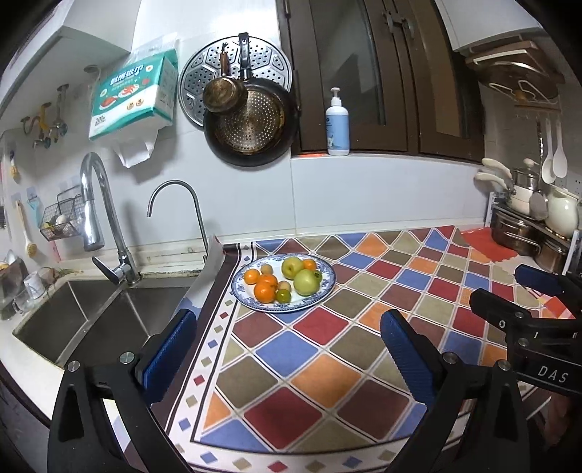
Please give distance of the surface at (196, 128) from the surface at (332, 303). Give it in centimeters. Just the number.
52.5
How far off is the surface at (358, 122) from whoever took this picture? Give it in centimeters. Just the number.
56.2
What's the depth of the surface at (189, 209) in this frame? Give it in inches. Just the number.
22.6
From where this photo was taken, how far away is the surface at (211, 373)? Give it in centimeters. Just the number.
27.1
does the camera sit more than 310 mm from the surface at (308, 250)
Yes
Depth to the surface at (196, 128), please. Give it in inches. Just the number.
19.0
